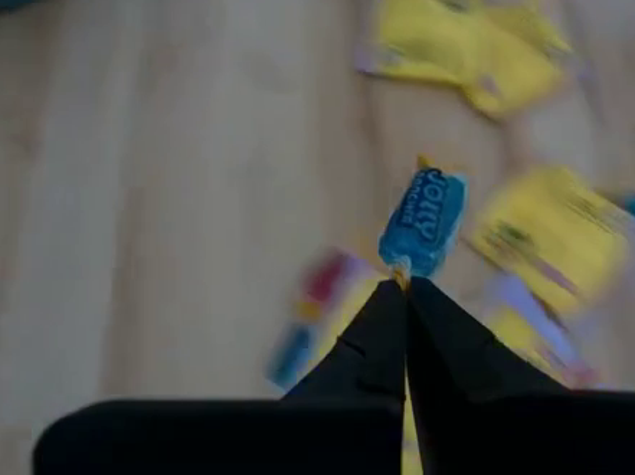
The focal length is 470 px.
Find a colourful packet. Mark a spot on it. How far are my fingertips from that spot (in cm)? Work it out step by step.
Where the fingertips would meet: pixel (392, 298), depth ≈ 10.9 cm
Colourful packet: pixel (421, 35), depth ≈ 28.6 cm
Ahead = object depth − fingertip depth = 28.6 − 10.9 = 17.7 cm
Right of the fingertips ≈ 3.5 cm
Down from the fingertips ≈ -13.1 cm
Distance = √(ahead² + right² + down²) = √(17.7² + 3.5² + (-13.1)²) = 22.3 cm
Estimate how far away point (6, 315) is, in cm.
21.3
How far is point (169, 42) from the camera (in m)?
0.276
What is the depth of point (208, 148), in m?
0.255
